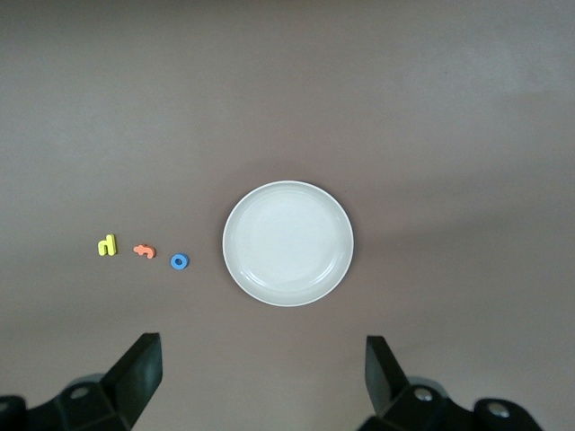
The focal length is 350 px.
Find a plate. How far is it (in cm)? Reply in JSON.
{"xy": [288, 233], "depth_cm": 54.4}
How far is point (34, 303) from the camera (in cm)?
56.4
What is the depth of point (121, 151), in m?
0.517
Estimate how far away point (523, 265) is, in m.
0.561
